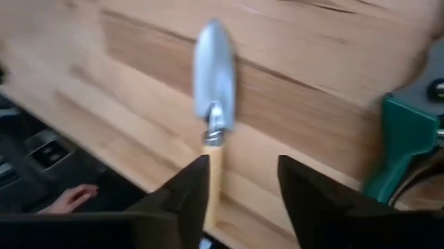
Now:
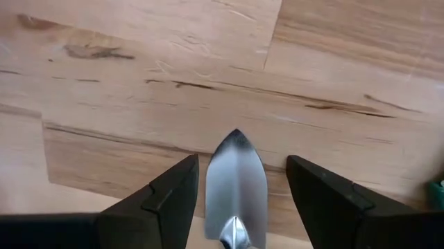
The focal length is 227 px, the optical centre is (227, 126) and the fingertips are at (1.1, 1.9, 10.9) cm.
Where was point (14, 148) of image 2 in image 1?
[89, 27]
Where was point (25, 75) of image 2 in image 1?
out of view
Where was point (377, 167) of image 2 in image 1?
[334, 70]
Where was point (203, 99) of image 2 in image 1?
out of view
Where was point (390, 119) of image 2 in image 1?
[349, 15]
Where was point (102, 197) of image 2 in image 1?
[136, 72]
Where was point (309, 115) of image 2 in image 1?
[271, 7]
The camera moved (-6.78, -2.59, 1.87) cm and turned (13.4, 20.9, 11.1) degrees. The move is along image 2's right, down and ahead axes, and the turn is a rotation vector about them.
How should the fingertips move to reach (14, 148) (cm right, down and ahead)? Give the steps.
In image 1: (89, 27)
Lens distortion: small
Without the rotation = (89, 27) rotated by (-13.4, -20.9, -11.1) degrees = (-66, 106)
Shift in x = -66 - 14 = -80 px
Pixels from centre = -66 - 227 = -293 px
Depth = (focal length * move right - pixels from centre * move ahead) / shift = (227 * (-6.78) - (-293) * 1.87) / (-80) = (-1539.06 - (-547.91)) / (-80) = -991.15 / (-80) = 12.4 cm
Right of the camera: about -11.8 cm
Down from the camera: about 1.2 cm
From the fingertips = (right, down, depth) - fingertips = (-11.8, 1.2, 12.4) - (1.1, 1.9, 10.9) = (-12.9, -0.7, 1.5) cm
Between the fingers? no
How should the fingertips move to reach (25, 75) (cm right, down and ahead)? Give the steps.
In image 1: out of view, so can't triangulate
Depth by eye: about 10.4 cm
Right of the camera: about -9.4 cm
Down from the camera: about -2.4 cm
From the fingertips = (right, down, depth) - fingertips = (-9.4, -2.4, 10.4) - (1.1, 1.9, 10.9) = (-10.5, -4.3, -0.5) cm
Between the fingers? no
